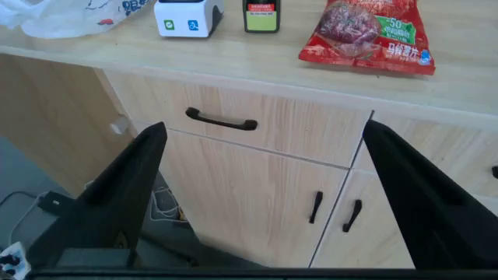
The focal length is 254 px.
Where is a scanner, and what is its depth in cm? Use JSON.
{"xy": [188, 15], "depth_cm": 41.5}
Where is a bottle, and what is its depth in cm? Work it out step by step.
Location: (262, 14)
Endpoints: (243, 16), (279, 16)
Size in the image = 279 - 243 = 36 px
Physical size ≈ 5.9 cm
Distance = focal length * physical size / size in the image = 254 * 5.9 / 36 = 41.6 cm
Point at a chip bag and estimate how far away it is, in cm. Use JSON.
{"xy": [366, 32], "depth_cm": 32.8}
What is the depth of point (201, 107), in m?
0.406
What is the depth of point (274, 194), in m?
0.532
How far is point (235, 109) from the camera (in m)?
0.378
